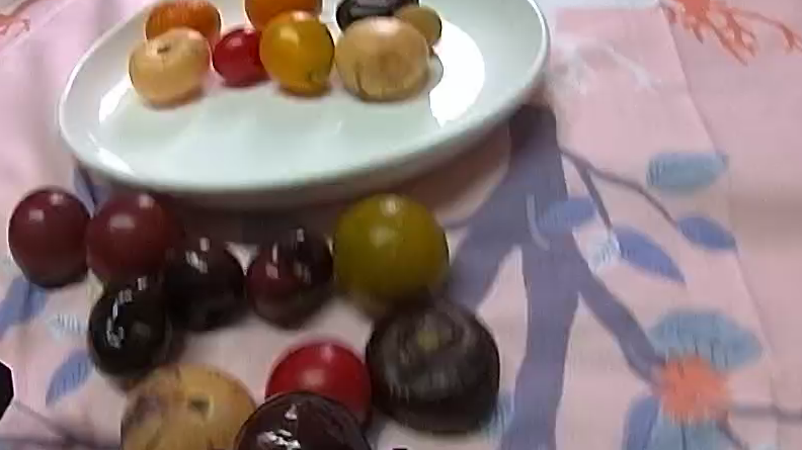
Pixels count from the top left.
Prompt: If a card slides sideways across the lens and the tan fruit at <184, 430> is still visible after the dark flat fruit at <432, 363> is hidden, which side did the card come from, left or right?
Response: Right.

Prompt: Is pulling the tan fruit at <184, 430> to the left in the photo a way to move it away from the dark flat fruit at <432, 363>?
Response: Yes.

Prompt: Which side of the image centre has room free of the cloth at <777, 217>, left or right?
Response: Left.

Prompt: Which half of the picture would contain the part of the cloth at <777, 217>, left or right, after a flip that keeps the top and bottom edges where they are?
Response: Left.

